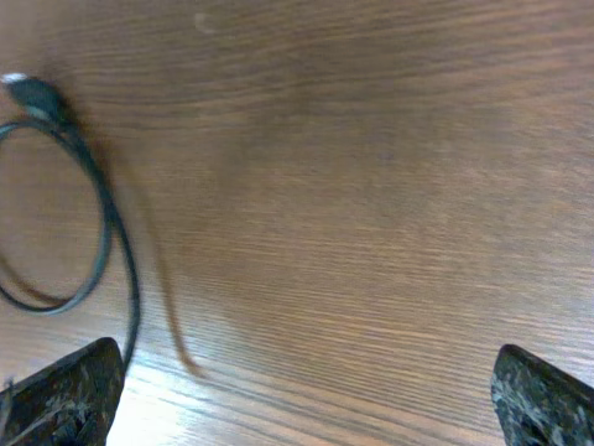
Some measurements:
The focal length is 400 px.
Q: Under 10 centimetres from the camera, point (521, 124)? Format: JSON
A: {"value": false}
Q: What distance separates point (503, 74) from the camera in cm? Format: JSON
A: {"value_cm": 15.3}
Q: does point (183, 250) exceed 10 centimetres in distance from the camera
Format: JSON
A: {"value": true}
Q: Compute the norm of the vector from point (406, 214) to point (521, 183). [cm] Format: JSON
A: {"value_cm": 4.7}
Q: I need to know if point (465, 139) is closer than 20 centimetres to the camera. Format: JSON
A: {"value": true}
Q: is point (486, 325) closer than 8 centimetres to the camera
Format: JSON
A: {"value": false}
